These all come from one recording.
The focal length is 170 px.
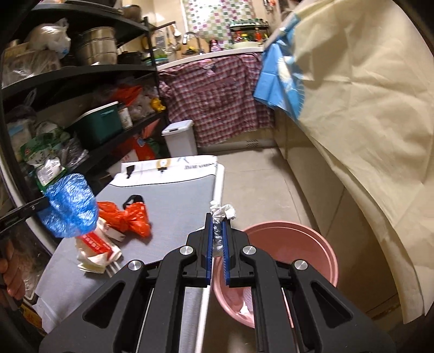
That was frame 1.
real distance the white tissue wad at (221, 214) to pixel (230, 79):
46 in
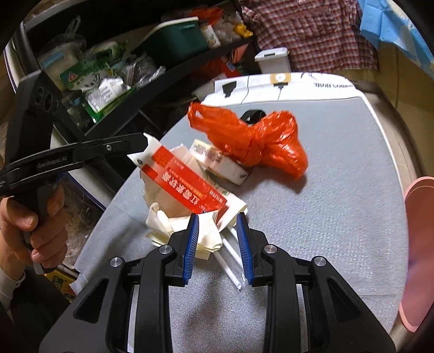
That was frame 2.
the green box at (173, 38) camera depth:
15 in
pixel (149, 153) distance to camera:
6 in
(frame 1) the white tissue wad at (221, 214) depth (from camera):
5 in
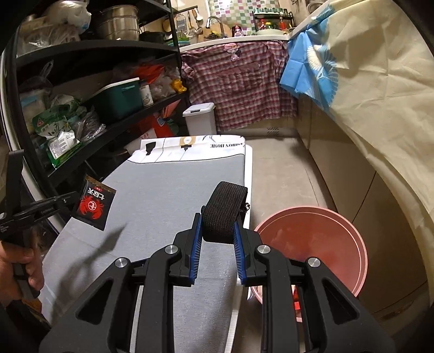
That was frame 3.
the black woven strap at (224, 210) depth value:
5 in
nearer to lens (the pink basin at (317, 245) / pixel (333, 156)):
The pink basin at (317, 245)
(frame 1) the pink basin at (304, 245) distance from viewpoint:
13 in
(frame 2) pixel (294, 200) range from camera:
7 in
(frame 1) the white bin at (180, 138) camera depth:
43 in
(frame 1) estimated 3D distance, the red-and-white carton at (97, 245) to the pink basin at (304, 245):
18 in
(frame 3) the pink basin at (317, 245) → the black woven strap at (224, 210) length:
14 in
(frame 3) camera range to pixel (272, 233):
13 in
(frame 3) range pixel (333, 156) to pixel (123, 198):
29 in
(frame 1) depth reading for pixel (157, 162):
24 in
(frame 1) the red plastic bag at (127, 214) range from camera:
13 in
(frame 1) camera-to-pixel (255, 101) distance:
43 in
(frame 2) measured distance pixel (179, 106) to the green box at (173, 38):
11 in
